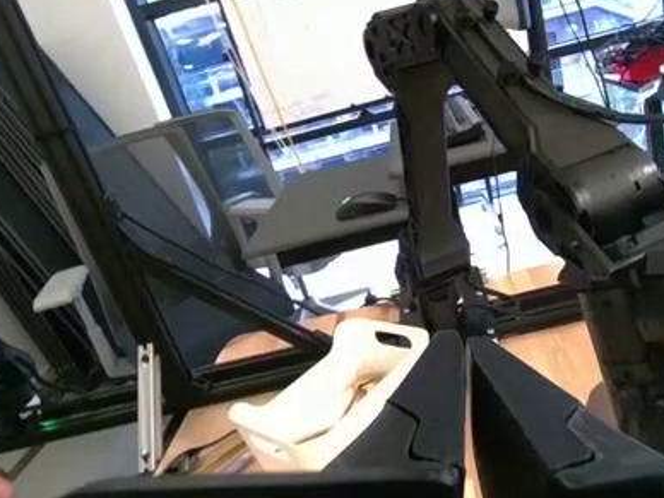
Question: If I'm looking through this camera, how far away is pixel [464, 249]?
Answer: 0.646 meters

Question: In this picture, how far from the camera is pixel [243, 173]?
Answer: 2.300 meters

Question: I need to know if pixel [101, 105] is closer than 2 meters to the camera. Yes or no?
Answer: no

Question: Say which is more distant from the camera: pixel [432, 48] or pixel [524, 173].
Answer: pixel [432, 48]

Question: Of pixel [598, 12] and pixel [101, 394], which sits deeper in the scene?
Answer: pixel [598, 12]

